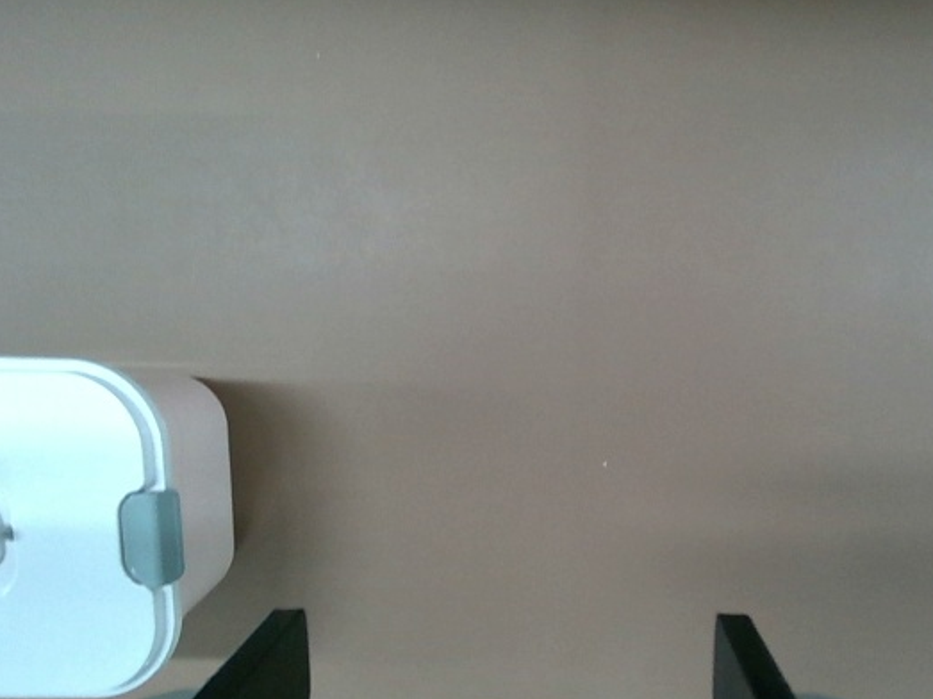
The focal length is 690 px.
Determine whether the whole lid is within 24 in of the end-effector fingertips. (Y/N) Y.
